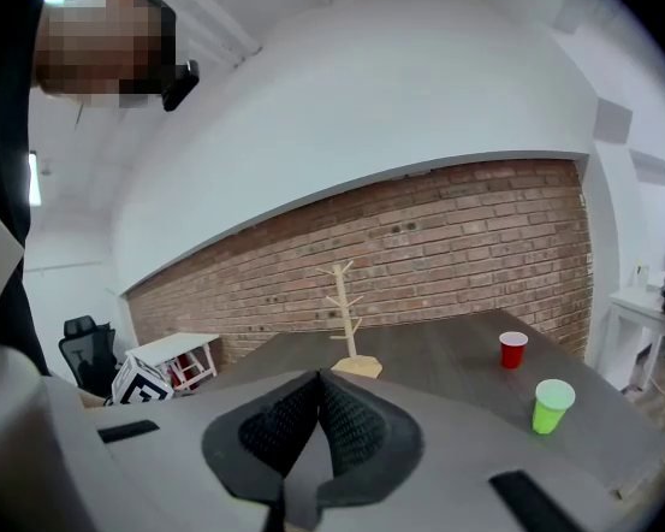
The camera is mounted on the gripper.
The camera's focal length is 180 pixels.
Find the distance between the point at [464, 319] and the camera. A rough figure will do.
Looks like 0.71 metres.
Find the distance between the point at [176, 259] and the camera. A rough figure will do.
Looks like 1.23 metres.
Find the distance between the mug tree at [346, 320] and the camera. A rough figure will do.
Looks like 0.52 metres.
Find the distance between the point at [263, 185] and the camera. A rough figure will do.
Looks like 0.88 metres.
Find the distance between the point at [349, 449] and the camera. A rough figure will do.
Looks like 0.06 metres.
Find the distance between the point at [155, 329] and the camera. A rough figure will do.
Looks like 1.76 metres.
